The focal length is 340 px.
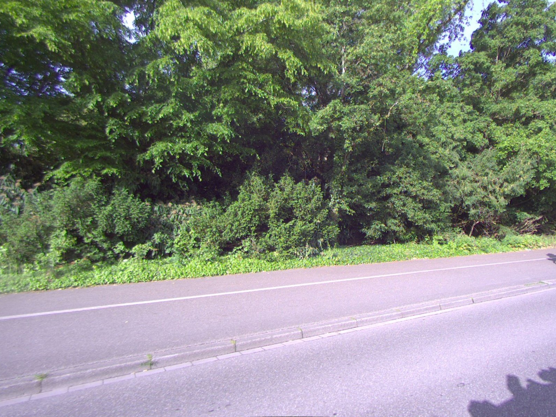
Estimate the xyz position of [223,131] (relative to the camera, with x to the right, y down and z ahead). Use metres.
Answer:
(-1.43, -1.95, 9.12)

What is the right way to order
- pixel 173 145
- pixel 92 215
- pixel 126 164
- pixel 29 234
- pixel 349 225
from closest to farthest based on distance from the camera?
pixel 29 234 → pixel 92 215 → pixel 173 145 → pixel 126 164 → pixel 349 225

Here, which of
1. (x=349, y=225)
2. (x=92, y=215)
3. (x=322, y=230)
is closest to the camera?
(x=92, y=215)

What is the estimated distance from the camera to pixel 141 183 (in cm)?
1008

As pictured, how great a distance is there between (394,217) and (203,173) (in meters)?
8.14

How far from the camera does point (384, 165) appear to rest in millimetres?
14158

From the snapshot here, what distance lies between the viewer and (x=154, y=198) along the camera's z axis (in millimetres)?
11361

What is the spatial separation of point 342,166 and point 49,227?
29.2 ft

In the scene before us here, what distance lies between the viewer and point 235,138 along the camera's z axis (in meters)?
11.8

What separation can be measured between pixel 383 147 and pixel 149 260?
30.5ft

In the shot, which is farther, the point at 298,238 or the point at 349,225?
the point at 349,225

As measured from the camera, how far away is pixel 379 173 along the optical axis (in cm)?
1360

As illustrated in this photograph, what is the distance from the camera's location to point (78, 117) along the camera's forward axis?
30.6ft

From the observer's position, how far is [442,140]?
1597cm

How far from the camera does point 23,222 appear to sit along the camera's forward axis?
27.1 feet

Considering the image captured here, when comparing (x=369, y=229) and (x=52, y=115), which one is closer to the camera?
(x=52, y=115)

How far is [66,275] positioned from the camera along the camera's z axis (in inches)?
301

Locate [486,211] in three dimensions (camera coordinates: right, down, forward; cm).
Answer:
(1082, 16, 1731)

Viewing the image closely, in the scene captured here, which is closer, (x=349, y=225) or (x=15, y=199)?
(x=15, y=199)

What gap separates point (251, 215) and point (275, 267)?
5.09 feet

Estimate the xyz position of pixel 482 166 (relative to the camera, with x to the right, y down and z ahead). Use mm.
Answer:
(9822, -1951, 16055)

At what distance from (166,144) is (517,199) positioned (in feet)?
65.6

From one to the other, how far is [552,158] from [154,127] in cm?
1748
